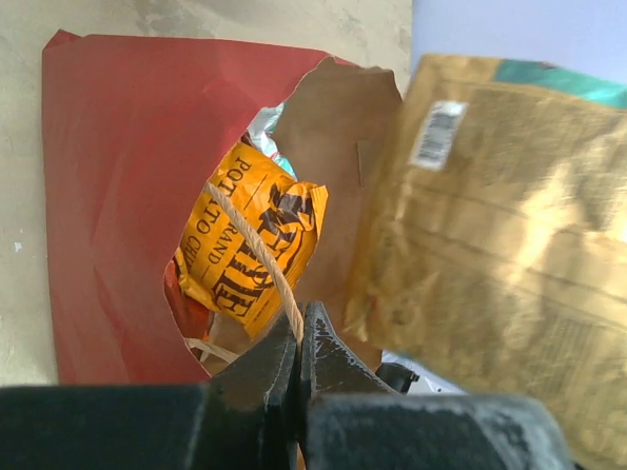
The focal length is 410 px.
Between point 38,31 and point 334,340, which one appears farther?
point 38,31

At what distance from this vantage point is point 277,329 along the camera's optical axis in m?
0.112

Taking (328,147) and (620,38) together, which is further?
(620,38)

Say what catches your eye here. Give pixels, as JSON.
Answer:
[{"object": "yellow-orange chip bag", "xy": [222, 253]}]

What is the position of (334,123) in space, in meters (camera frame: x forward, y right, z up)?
(0.384, 0.020, 0.104)

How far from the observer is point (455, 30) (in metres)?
0.818

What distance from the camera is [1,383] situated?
34.3cm

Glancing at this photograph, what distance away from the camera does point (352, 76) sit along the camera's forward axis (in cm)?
36.3

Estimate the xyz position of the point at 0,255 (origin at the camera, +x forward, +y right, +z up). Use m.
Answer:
(0.334, -0.251, -0.017)

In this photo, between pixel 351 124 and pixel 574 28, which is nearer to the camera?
pixel 351 124

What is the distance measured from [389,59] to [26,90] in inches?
23.88

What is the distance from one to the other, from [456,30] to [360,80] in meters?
0.586

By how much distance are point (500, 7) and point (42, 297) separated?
2.838 feet

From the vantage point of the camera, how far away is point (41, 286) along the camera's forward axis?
0.359 metres

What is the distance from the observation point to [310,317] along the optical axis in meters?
0.123

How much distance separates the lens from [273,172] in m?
0.350

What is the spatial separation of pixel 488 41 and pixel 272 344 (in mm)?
864

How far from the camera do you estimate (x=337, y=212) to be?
38.4cm
